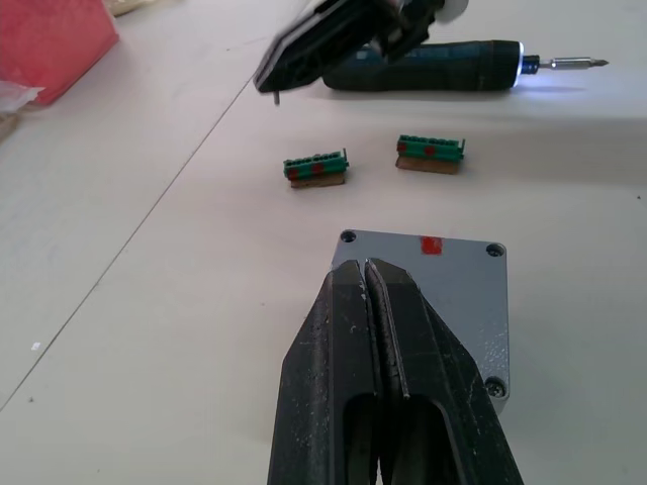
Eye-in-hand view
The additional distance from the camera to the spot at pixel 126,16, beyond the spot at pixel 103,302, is 0.336 m.
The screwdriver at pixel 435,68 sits 0.336 m from the camera.
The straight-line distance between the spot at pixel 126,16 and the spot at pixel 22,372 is 0.566 m.
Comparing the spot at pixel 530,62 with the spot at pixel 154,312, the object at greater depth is the spot at pixel 530,62.
